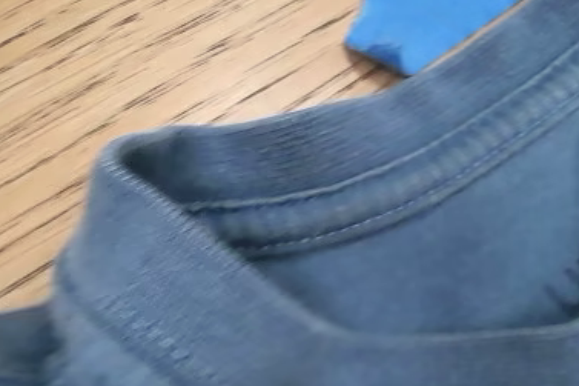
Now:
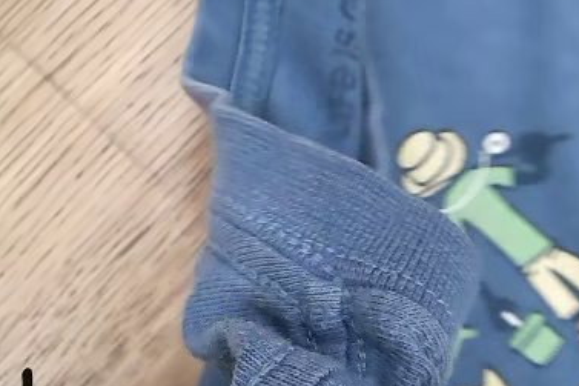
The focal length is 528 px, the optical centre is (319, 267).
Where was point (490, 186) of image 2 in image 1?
out of view
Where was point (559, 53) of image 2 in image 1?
out of view
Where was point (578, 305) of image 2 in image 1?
out of view
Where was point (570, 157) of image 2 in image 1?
out of view
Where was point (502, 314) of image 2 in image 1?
out of view
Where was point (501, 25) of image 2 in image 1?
out of view
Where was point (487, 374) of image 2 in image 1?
out of view
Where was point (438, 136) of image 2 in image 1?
out of view
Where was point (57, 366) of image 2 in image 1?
out of view
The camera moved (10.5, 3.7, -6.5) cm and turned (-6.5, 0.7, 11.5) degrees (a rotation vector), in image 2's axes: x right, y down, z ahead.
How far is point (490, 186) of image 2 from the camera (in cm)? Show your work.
Same point in image 1: out of view, so can't triangulate
Estimated depth ~ 16.8 cm
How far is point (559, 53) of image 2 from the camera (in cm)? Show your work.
Same point in image 1: out of view, so can't triangulate
Estimated depth ~ 17.3 cm
